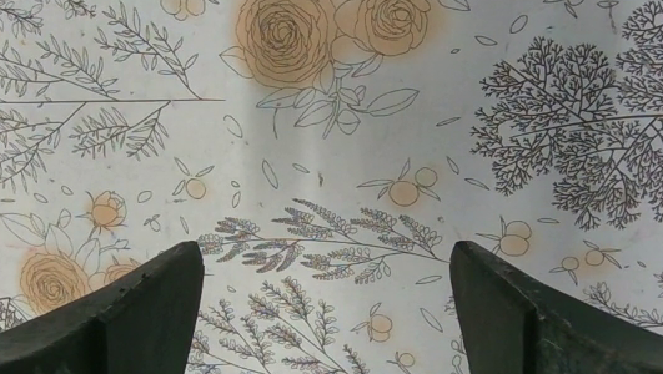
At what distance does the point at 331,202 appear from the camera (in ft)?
0.733

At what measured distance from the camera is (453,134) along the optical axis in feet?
0.675

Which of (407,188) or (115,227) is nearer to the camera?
(407,188)

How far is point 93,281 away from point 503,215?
0.629 feet

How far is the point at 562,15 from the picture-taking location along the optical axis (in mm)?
187

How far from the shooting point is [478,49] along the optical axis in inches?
7.69

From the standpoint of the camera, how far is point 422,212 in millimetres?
217

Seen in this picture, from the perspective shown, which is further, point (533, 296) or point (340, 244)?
point (340, 244)

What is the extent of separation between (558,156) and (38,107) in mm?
220

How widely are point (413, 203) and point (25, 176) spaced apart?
0.179 meters

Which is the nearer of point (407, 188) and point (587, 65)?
point (587, 65)

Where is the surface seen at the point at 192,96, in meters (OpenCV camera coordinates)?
(-0.057, -0.037, 0.222)

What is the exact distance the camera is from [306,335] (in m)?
0.244

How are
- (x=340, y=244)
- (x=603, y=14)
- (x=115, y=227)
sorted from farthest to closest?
1. (x=115, y=227)
2. (x=340, y=244)
3. (x=603, y=14)

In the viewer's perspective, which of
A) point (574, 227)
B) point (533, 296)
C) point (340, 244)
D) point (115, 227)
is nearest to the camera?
point (533, 296)

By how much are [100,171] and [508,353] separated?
0.650 feet

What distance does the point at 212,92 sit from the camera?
22.0cm

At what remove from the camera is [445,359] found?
0.765ft

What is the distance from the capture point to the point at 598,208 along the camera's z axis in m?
0.203

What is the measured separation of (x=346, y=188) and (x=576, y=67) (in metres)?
0.096

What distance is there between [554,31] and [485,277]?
0.111 meters

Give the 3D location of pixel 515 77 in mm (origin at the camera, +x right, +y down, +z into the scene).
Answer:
(66, -40, 196)

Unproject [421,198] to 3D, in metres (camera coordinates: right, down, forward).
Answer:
(0.036, 0.005, 0.215)
